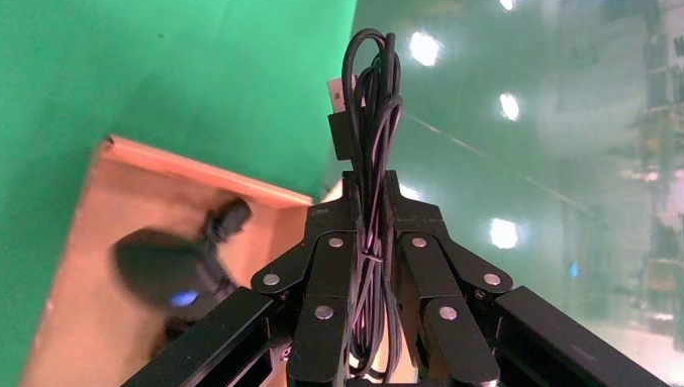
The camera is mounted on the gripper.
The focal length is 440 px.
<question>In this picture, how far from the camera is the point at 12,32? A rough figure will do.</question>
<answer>Relative to the camera, the point at 12,32 sits at a depth of 309 mm.</answer>
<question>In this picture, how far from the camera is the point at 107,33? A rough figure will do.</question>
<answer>Relative to the camera, the point at 107,33 sits at a depth of 351 mm.</answer>
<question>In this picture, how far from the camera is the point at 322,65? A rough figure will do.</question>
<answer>Relative to the camera, the point at 322,65 sits at a depth of 488 mm.</answer>
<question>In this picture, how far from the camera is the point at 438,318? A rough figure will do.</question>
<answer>Relative to the camera, the point at 438,318 sits at a depth of 88 mm.</answer>
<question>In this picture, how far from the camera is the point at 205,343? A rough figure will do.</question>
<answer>Relative to the camera, the point at 205,343 sits at a depth of 84 mm.</answer>
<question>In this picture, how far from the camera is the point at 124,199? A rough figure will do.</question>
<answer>Relative to the camera, the point at 124,199 sits at a depth of 338 mm.</answer>
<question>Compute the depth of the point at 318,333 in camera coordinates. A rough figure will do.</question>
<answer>Seen from the camera, the point at 318,333 lies at a depth of 84 mm.</answer>
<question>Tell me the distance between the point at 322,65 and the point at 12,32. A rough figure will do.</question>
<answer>The 3D distance between the point at 322,65 and the point at 12,32 comes to 280 mm.</answer>
